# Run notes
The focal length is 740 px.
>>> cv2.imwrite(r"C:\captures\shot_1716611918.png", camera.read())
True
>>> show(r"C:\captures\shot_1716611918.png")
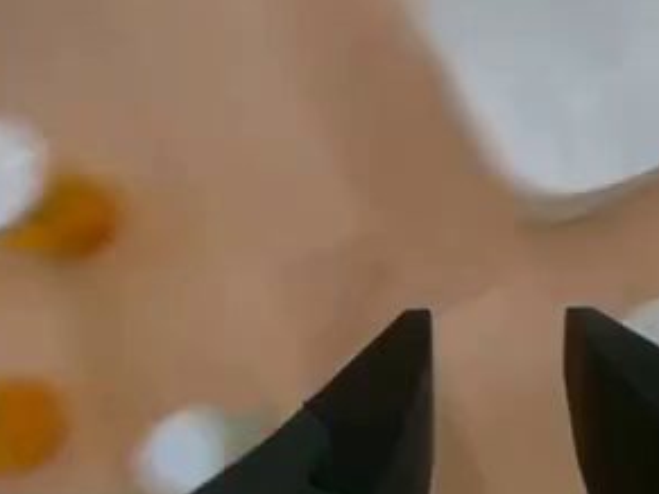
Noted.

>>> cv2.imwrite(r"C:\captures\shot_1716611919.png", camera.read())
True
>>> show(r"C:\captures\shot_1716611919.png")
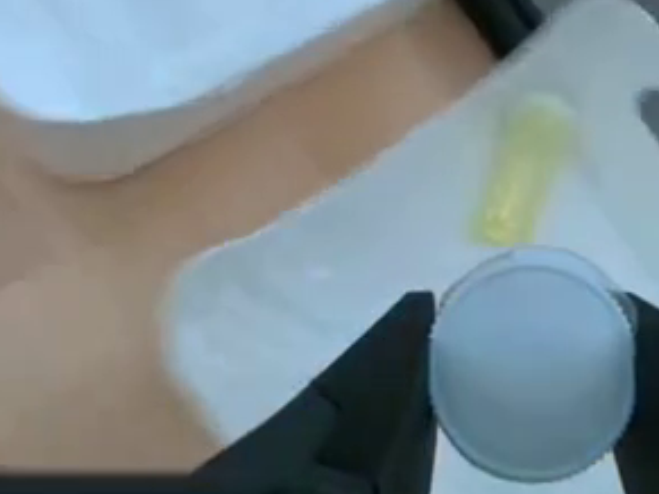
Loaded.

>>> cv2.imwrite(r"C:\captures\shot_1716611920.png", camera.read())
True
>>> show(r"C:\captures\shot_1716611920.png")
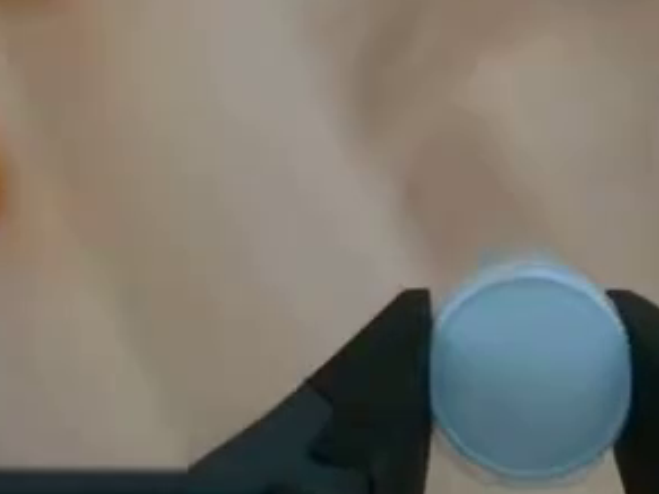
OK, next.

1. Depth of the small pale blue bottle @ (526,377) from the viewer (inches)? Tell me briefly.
3 inches, roughly.
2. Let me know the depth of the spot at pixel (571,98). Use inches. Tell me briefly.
Close to 11 inches.
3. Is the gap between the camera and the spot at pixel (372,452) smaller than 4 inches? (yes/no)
Yes
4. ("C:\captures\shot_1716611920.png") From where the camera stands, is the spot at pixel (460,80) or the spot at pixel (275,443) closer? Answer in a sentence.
The spot at pixel (275,443) is closer.
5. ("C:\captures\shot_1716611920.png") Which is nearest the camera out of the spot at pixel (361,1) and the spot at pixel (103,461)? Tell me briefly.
The spot at pixel (103,461), I think.
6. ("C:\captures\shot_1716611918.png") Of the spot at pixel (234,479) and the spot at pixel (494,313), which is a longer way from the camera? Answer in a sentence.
The spot at pixel (494,313) lies farther out.
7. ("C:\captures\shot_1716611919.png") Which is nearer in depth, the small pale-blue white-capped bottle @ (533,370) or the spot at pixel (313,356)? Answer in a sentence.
The small pale-blue white-capped bottle @ (533,370) is closer.
